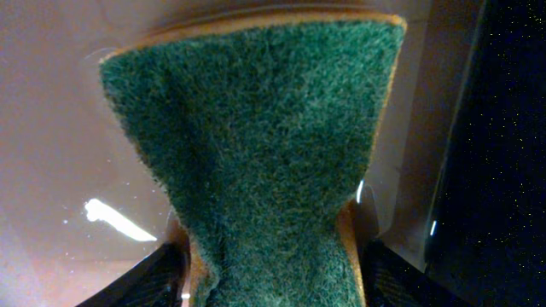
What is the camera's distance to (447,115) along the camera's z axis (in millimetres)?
75

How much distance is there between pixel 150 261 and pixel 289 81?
0.200 ft

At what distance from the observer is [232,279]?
3.57 inches

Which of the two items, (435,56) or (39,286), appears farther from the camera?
(39,286)

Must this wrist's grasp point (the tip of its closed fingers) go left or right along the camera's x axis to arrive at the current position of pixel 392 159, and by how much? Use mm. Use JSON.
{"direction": "right", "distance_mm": 35}

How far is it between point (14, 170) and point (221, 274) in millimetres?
70

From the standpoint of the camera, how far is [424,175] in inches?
3.25

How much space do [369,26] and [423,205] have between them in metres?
0.057

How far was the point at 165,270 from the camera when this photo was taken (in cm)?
7.8

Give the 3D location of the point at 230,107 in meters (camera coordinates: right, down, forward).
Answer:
(-0.011, -0.012, 0.073)

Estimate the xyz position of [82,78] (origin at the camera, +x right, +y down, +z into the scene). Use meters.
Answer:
(-0.050, -0.020, 0.071)

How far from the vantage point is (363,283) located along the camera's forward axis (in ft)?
0.282

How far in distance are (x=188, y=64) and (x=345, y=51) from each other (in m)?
0.038

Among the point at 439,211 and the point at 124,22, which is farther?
the point at 439,211

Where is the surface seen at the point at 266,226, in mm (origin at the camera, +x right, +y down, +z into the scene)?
(-2, 22, 85)

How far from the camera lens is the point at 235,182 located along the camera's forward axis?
0.082m

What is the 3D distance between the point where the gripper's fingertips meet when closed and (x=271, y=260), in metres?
0.007

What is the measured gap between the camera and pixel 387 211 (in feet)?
0.288

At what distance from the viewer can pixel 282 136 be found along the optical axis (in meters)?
0.075

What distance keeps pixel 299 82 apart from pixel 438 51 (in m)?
0.035

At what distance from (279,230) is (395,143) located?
0.043 meters

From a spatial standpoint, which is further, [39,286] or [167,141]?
[39,286]

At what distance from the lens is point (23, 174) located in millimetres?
83

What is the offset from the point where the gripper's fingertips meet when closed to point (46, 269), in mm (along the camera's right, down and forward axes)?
(-81, 7, 3)
